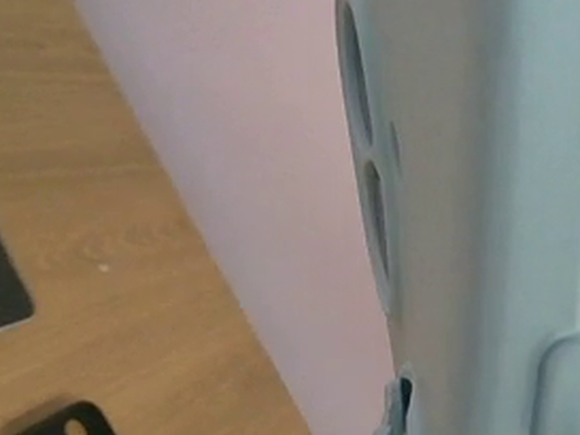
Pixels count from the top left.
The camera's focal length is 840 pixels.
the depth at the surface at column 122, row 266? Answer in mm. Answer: 611 mm
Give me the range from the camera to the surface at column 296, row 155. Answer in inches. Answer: 30.2 in
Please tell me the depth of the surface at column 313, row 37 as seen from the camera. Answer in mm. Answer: 753 mm
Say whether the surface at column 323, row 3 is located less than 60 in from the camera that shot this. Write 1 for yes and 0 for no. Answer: 1
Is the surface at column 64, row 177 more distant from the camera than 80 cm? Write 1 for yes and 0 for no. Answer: 0
